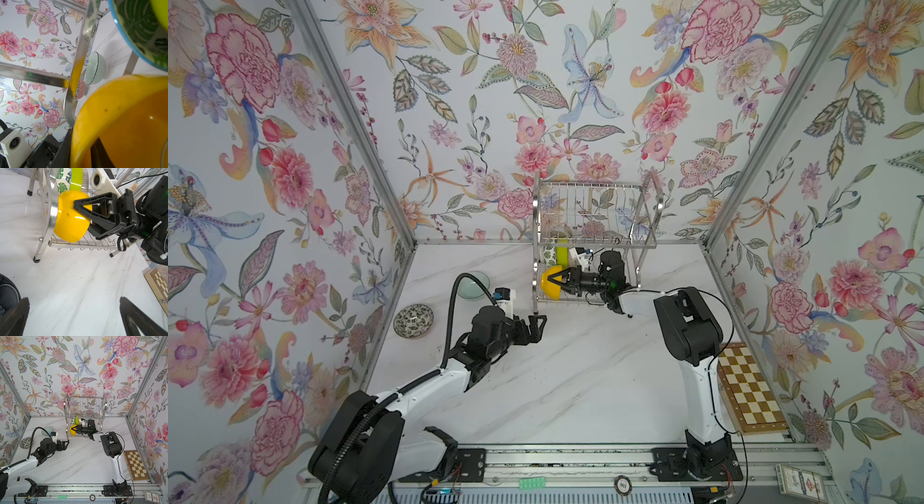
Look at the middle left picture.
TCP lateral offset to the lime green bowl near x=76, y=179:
0.007 m to the right
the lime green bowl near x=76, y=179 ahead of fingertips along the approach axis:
0.221 m
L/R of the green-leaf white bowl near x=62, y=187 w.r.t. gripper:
Left
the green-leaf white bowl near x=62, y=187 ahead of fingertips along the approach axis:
0.210 m
